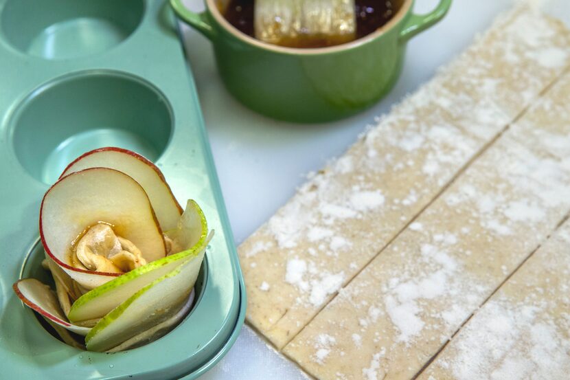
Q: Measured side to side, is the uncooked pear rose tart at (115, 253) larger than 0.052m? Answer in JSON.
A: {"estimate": true}
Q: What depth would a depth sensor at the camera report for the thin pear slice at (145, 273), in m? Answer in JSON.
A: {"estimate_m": 0.371}
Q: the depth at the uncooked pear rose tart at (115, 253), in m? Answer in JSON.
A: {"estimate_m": 0.393}
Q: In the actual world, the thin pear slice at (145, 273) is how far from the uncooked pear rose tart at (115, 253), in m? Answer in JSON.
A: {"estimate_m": 0.027}
